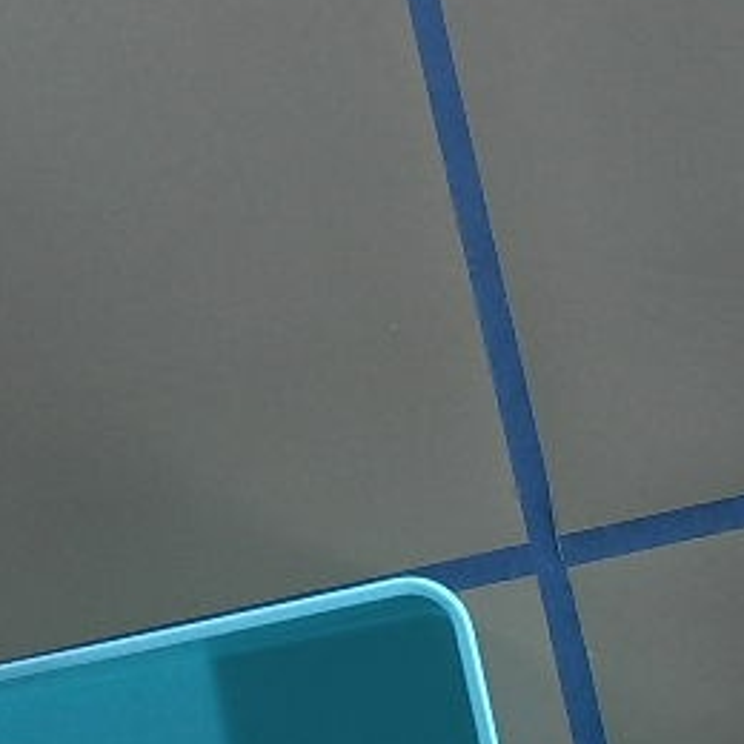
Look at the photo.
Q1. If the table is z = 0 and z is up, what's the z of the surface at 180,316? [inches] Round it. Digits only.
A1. 0

